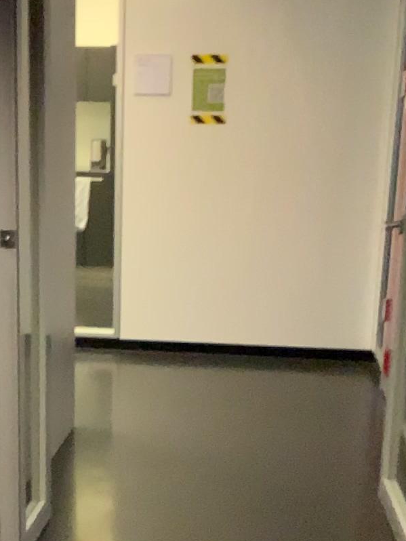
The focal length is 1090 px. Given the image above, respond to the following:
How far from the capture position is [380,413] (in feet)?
14.1

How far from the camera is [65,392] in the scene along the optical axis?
14.3 feet

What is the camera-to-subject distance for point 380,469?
4.14 metres

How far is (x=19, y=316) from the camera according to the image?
11.1ft

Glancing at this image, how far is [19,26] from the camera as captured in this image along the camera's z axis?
10.5ft

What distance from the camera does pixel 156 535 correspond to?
370cm
